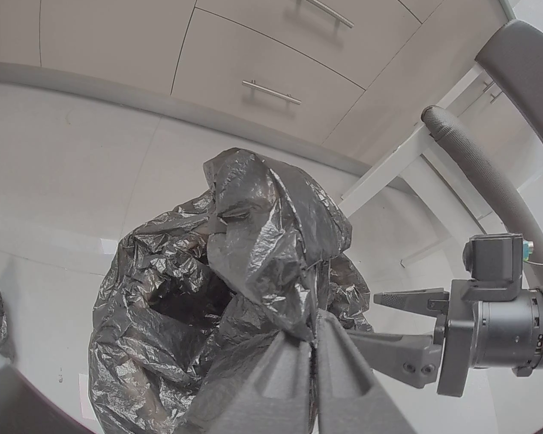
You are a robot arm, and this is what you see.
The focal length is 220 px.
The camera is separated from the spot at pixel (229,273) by 79 mm.
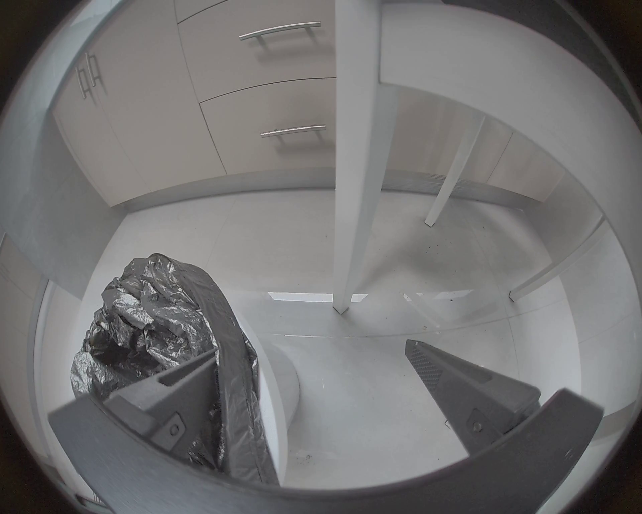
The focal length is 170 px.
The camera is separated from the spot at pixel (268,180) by 549 mm.
